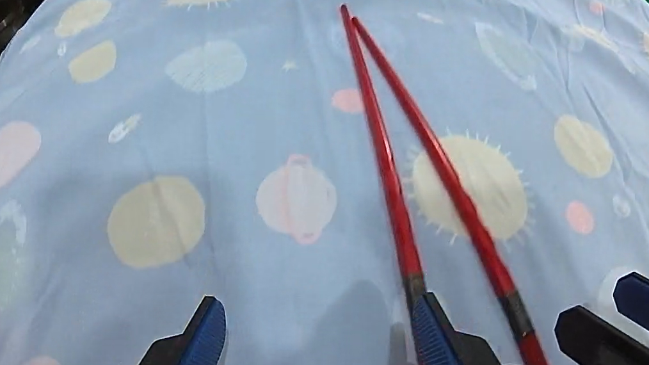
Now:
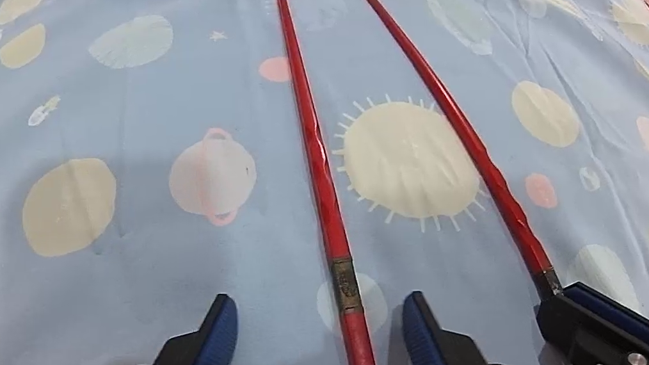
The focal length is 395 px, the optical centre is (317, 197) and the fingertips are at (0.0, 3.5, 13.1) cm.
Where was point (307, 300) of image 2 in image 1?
[383, 312]
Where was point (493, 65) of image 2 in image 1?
[537, 100]
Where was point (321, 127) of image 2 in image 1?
[394, 156]
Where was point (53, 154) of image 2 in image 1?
[136, 171]
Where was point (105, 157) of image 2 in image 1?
[190, 177]
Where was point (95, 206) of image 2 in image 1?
[184, 222]
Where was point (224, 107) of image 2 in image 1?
[303, 135]
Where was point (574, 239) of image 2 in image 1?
[606, 262]
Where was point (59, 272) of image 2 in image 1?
[149, 283]
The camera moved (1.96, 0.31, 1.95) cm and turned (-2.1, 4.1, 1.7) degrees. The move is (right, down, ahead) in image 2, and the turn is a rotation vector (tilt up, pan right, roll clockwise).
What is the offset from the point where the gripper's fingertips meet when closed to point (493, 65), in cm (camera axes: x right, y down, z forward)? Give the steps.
Match in image 1: (537, 100)
Lens distortion: large, but it mostly cancels out here
With the camera's turn undone = (537, 100) rotated by (2.1, -4.1, -1.7) degrees = (500, 82)
Shift in y = 82 - 65 = 17 px
Pixels from centre = 82 - 197 = -115 px
Depth = (focal length × move down - pixels from centre × move ahead) / shift = (395 × 0.31 - (-115) × 1.95) / 17 = (122.45 - (-224.25)) / 17 = 346.7 / 17 = 20.4 cm
Right of the camera ≈ 10.2 cm
Down from the camera ≈ -7.6 cm
Offset = (right, down, depth) - fingertips = (10.2, -7.6, 20.4) - (0.0, 3.5, 13.1) = (10.2, -11.1, 7.3) cm
If I closed now, would that point be between the fingertips? no
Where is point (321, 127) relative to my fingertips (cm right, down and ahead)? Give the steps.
Match in image 1: (394, 156)
Lens distortion: small
With the camera's turn undone = (394, 156) rotated by (2.1, -4.1, -1.7) degrees = (364, 140)
Shift in x = 364 - 321 = 43 px
Pixels from centre = 364 - 317 = 47 px
Depth = (focal length × move right - pixels from centre × move ahead) / shift = (395 × 1.96 - 47 × 1.95) / 43 = (774.2 - 91.65) / 43 = 682.55 / 43 = 15.9 cm
Right of the camera = (x - centre x) × depth / focal length = (321 - 317) × 15.9 / 395 = 0.2 cm
Down from the camera = (y - centre y) × depth / focal length = (127 - 197) × 15.9 / 395 = -2.8 cm
Offset = (right, down, depth) - fingertips = (0.2, -2.8, 15.9) - (0.0, 3.5, 13.1) = (0.2, -6.3, 2.8) cm
If I closed now, would that point be between the fingertips? no
